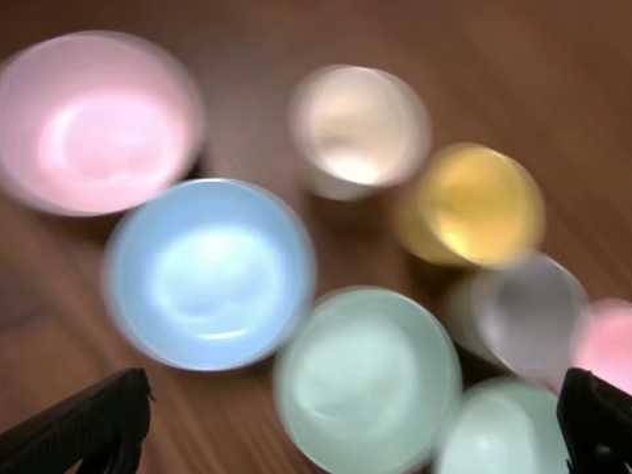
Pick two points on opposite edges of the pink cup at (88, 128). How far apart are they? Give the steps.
True size ≈ 12.4 cm
Edges: (65, 36), (110, 212)
Size in the image = sqrt((110 - 65)^2 + (212 - 36)^2) = 182 px
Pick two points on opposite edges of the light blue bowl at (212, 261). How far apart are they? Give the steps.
True size ≈ 12.8 cm
Edges: (210, 179), (210, 370)
Size in the image = 370 - 179 = 191 px
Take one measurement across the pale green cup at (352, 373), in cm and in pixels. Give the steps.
True size ≈ 11.9 cm
Edges: (299, 333), (437, 437)
Size in the image = sqrt((437 - 299)^2 + (437 - 333)^2) = 173 px
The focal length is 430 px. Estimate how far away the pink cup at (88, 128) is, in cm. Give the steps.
Distance = focal length * true size / size in the image = 430 * 12.4 / 182 = 29.3 cm
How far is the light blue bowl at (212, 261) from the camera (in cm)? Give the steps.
Distance = focal length * true size / size in the image = 430 * 12.8 / 191 = 28.8 cm
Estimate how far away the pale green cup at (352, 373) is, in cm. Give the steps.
Distance = focal length * true size / size in the image = 430 * 11.9 / 173 = 29.6 cm
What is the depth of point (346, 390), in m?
0.316
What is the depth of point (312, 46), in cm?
36.8
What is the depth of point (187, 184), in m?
0.289
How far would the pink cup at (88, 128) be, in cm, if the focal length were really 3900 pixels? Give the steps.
Distance = focal length * true size / size in the image = 3900 * 12.4 / 182 = 265.7 cm
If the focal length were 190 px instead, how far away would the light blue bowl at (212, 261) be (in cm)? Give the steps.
Distance = focal length * true size / size in the image = 190 * 12.8 / 191 = 12.7 cm
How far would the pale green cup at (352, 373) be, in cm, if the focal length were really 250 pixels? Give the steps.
Distance = focal length * true size / size in the image = 250 * 11.9 / 173 = 17.2 cm
